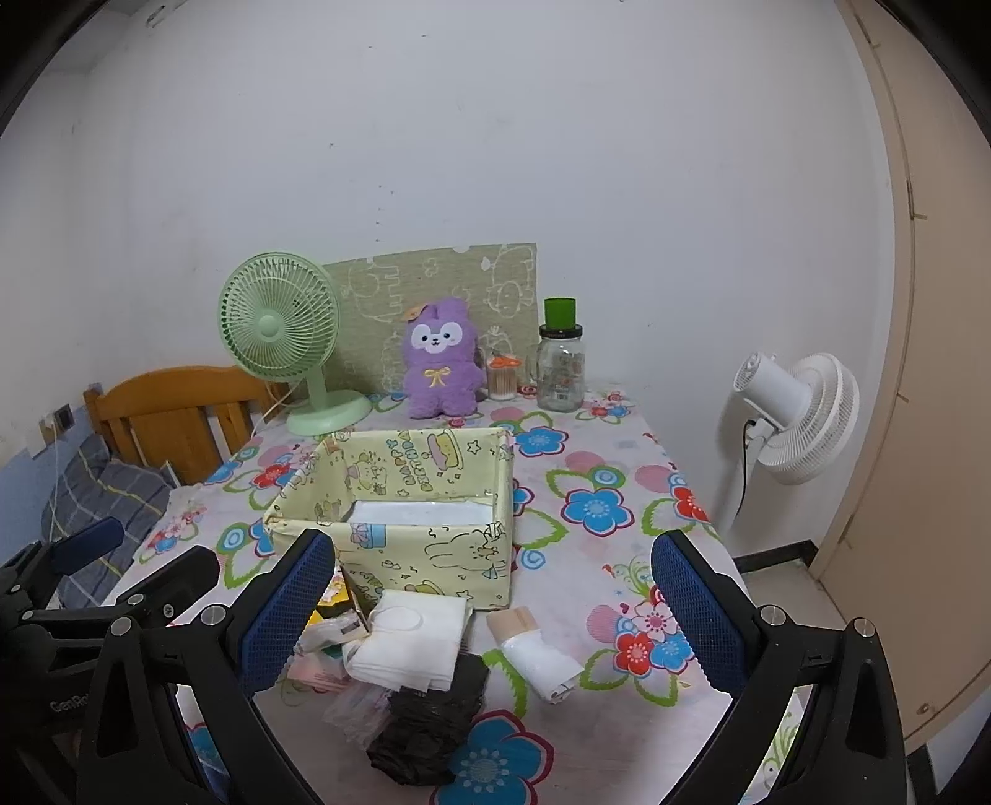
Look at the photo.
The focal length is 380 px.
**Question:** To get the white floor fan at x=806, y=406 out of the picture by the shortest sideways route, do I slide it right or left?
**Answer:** right

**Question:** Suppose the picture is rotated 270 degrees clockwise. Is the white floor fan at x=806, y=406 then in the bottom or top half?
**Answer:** top

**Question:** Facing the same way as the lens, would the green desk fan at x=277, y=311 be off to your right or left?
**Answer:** left

